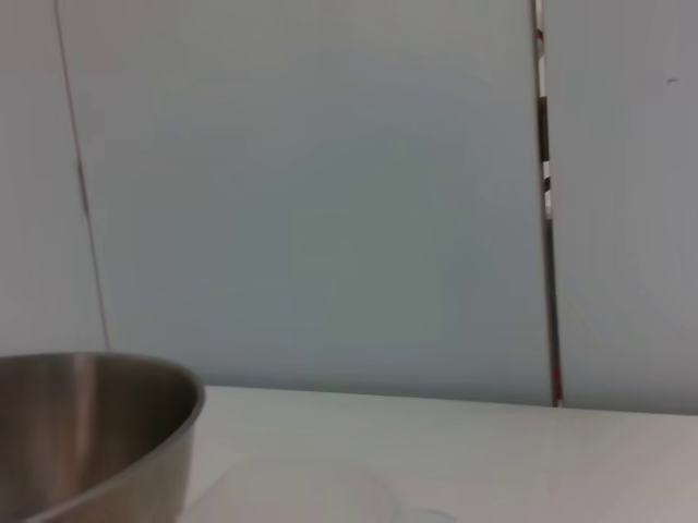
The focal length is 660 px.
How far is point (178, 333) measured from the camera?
0.603 metres

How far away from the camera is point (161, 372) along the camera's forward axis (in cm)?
28.9

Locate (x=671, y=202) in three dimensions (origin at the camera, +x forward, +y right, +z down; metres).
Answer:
(0.437, 0.206, -0.040)

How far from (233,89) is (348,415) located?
0.273 m

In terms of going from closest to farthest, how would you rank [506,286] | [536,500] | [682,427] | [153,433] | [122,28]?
[153,433] → [536,500] → [682,427] → [506,286] → [122,28]

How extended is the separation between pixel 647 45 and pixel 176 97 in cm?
35.9

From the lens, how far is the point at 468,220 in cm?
48.7

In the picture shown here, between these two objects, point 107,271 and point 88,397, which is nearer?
point 88,397

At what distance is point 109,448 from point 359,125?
0.297 m

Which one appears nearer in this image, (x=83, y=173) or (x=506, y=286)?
(x=506, y=286)

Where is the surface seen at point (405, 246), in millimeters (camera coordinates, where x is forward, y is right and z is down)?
(509, 38, -13)

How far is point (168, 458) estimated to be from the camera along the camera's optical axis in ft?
0.702

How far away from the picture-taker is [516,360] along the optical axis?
49.8 centimetres

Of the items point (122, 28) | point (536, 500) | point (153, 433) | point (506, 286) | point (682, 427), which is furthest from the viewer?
point (122, 28)

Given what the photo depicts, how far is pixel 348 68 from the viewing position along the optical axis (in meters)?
0.495

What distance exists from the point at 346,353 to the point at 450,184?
0.166 m

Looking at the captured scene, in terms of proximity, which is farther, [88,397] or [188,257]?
[188,257]

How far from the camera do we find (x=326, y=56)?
0.499 m

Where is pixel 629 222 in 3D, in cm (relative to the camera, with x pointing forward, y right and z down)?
(44.9, 18.4, -2.7)

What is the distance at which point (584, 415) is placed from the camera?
0.464 meters

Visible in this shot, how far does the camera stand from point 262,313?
1.862ft

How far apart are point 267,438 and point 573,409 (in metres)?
0.219

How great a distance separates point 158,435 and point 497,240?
0.940ft
